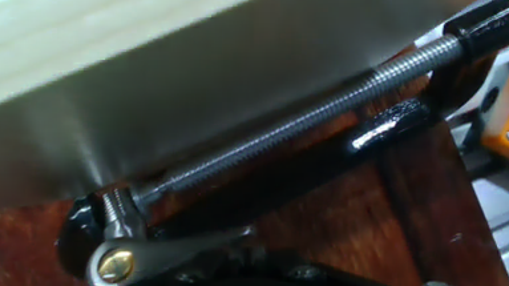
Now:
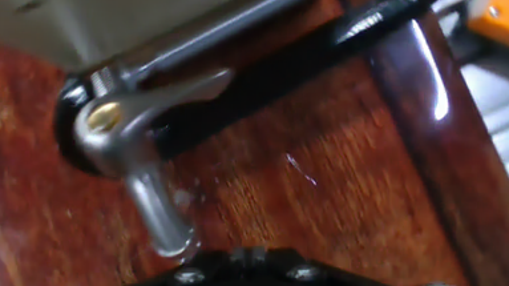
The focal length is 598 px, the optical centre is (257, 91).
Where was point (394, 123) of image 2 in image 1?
[402, 233]
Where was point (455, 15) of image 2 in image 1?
[468, 126]
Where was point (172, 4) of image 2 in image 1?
[191, 137]
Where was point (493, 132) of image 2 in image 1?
[502, 249]
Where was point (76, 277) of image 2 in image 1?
out of view
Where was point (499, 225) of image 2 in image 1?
out of view
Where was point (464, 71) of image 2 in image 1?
[475, 184]
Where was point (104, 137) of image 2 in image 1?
[113, 284]
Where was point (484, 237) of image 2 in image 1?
out of view
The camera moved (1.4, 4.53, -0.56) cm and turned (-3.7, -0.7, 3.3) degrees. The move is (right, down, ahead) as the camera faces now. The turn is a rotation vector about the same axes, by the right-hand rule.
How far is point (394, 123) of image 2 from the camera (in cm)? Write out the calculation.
Same point in image 1: (402, 233)
Lens distortion: small
Without the rotation = (402, 233) rotated by (3.7, 0.7, -3.3) degrees = (415, 185)
Disparity in y = 185 − 123 = 62 px
Pixels from centre = 185 − 91 = 94 px
Depth = (focal length × move down − pixels from centre × move ahead) / disparity = (598 × 4.53 − 94 × (-0.56)) / 62 = (2708.94 − (-52.64)) / 62 = 2761.58 / 62 = 44.5 cm
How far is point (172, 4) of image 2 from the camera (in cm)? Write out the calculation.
Same point in image 1: (191, 137)
Lens distortion: small
Without the rotation = (191, 137) rotated by (3.7, 0.7, -3.3) degrees = (200, 102)
Disparity in y = 102 − 4 = 98 px
Pixels from centre = 102 − 91 = 11 px
Depth = (focal length × move down − pixels from centre × move ahead) / disparity = (598 × 4.53 − 11 × (-0.56)) / 98 = (2708.94 − (-6.16)) / 98 = 2715.1 / 98 = 27.7 cm
